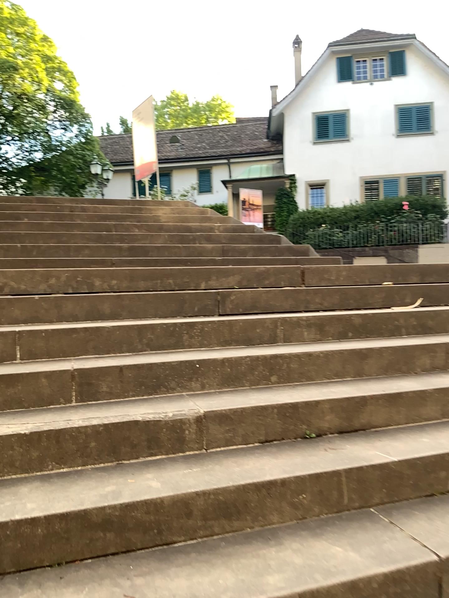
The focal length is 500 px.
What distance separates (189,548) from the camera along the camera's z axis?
1.42 meters

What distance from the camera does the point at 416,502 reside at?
5.54 ft

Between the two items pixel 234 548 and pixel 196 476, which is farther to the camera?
pixel 196 476

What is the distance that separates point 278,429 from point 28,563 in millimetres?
967

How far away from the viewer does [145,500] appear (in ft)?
4.77

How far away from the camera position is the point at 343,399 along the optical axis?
2.02 metres

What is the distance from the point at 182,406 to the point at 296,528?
627 millimetres

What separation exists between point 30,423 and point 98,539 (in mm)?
508

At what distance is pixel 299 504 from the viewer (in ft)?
5.22

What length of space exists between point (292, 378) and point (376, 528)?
824mm

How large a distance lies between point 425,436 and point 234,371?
2.75 ft

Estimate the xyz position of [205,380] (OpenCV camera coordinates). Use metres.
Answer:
(-0.08, 0.39, 2.24)

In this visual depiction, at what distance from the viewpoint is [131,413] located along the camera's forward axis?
6.12ft

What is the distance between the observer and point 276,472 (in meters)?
1.59

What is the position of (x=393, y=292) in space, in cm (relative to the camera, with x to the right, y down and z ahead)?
(110, 0, 325)

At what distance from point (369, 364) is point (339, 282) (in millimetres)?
1048

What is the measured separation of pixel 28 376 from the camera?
2.13m

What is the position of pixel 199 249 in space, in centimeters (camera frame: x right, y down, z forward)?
(-23, -40, 469)

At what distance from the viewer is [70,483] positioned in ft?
5.05
